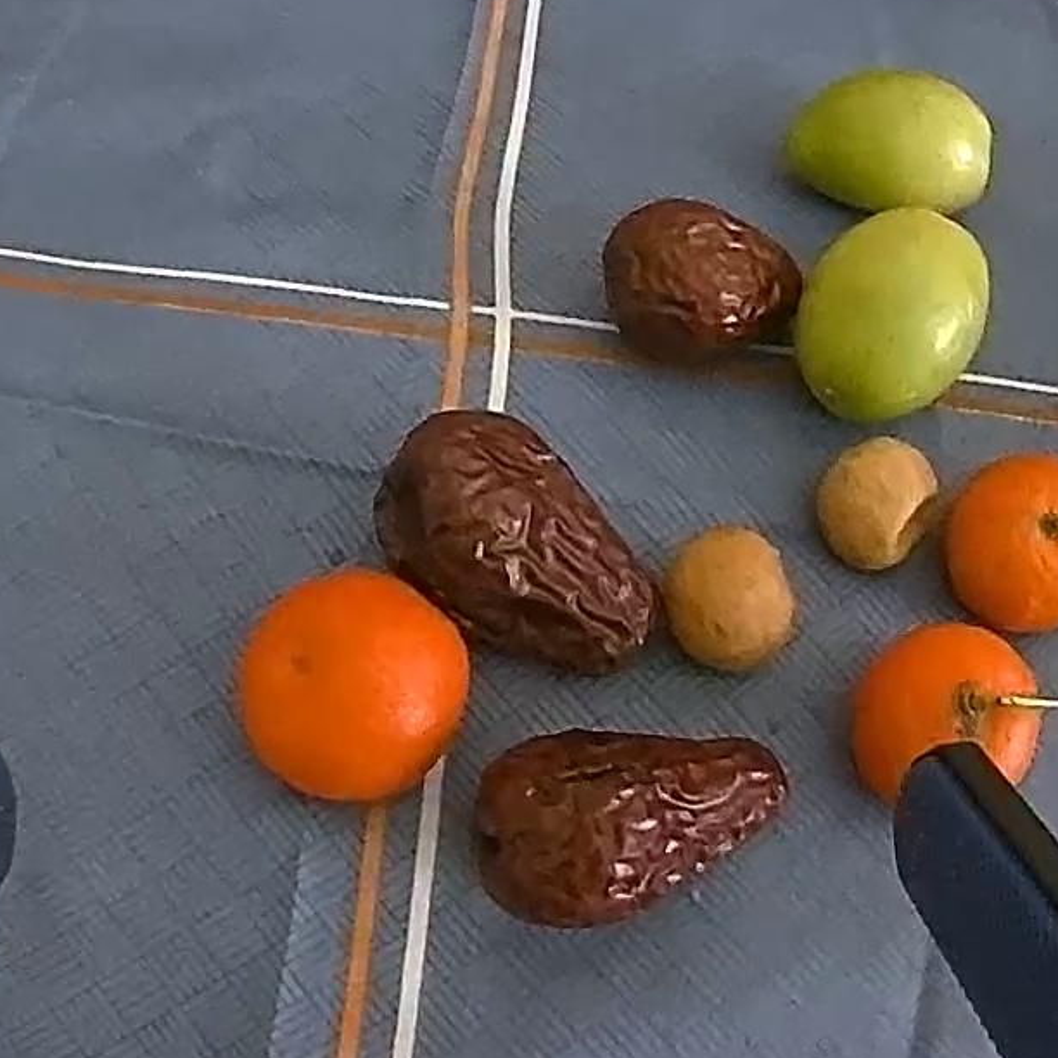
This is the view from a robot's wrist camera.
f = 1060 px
1. What does the orange located at [355, 668] measure across? [cm]
3.7
2. Tell me the distance from the viewpoint to the wrinkled dark brown fruit located at [479, 512]. [cm]
17.9
